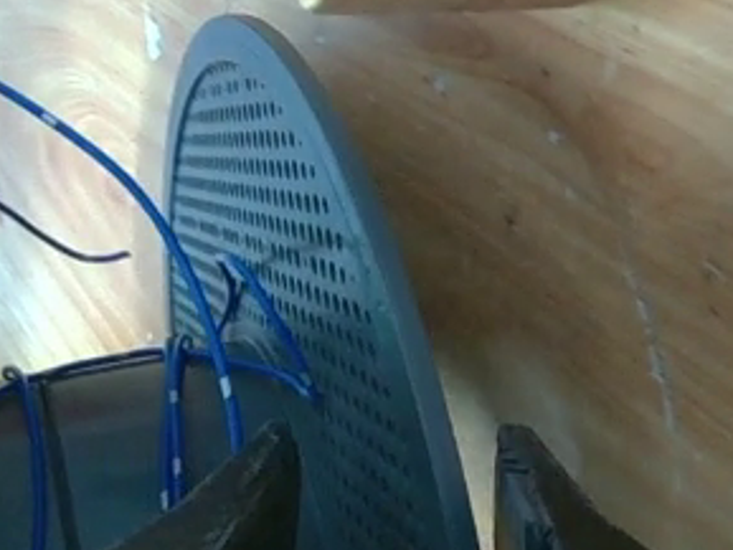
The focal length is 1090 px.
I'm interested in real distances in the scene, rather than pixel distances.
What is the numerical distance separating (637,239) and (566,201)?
15mm

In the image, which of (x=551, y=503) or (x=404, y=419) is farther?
(x=404, y=419)

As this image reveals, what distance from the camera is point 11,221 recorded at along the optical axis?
415mm

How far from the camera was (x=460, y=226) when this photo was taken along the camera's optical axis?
19.1 centimetres

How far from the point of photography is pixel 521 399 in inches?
7.28

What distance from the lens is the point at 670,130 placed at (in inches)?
5.86

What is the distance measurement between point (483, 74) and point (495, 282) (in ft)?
0.114

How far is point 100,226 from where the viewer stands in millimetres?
339

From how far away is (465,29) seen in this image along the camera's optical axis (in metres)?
0.182

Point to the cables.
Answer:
(34,467)

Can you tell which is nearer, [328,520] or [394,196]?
[328,520]

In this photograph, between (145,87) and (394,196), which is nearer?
(394,196)

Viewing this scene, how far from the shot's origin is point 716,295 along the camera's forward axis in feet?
0.481

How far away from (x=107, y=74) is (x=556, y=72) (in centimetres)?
18.4

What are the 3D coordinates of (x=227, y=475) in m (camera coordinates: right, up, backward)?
(-0.015, -0.022, -0.121)

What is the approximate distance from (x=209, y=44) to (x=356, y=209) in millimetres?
67

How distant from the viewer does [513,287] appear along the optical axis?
0.182 meters

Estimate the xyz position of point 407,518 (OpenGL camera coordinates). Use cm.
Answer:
(0.5, -3.1, -14.0)
